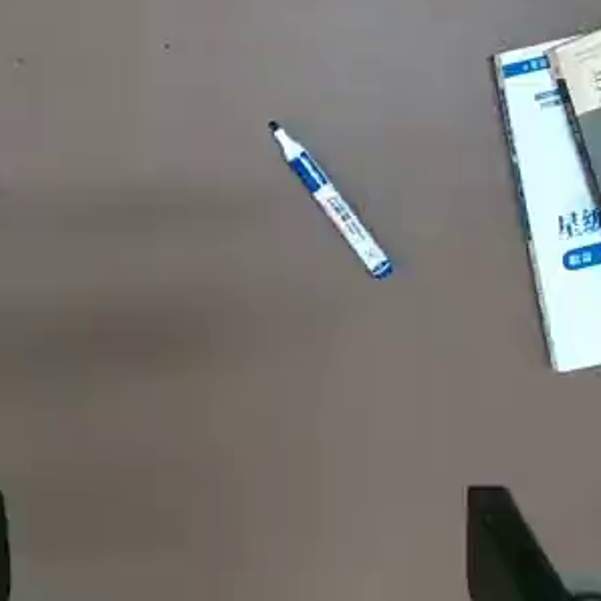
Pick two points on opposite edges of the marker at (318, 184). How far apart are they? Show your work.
True span ≈ 13.7 cm
Edge pixels: (271, 121), (386, 275)
Apparent span = √((386 - 271)² + (275 - 121)²) = 192 px
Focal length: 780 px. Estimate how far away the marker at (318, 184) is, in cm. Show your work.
Depth = focal length · true span / apparent span = 780 · 13.7 / 192 = 55.7 cm
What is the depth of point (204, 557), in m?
0.600
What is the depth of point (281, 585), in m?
0.605
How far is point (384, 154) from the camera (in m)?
0.561
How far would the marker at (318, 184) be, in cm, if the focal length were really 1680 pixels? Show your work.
Depth = focal length · true span / apparent span = 1680 · 13.7 / 192 = 119.9 cm
